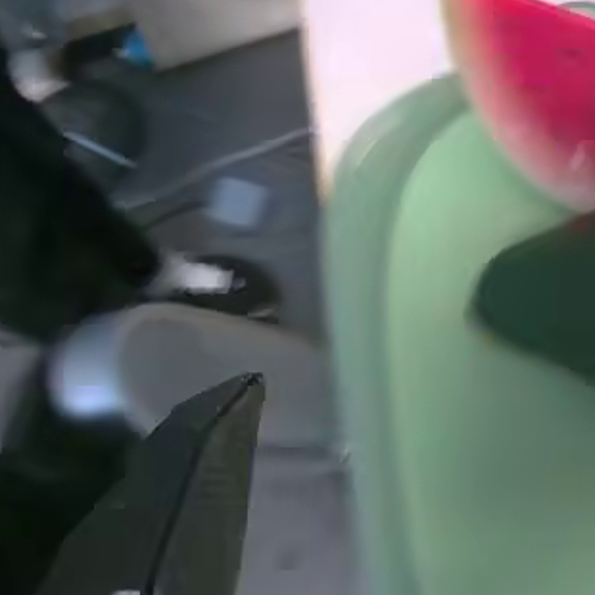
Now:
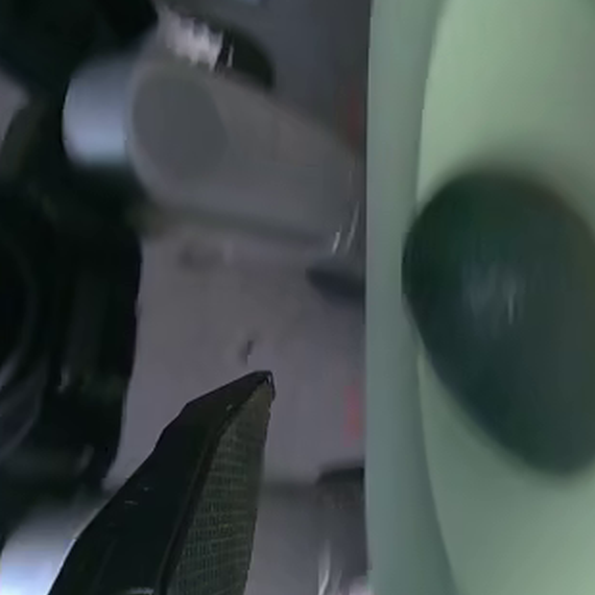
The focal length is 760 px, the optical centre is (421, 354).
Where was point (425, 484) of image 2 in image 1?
out of view
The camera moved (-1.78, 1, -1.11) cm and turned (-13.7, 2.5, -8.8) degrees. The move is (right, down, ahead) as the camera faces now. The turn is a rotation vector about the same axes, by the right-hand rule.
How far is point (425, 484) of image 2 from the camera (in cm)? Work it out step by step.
In image 1: out of view, so can't triangulate
Depth by eye: about 22.2 cm
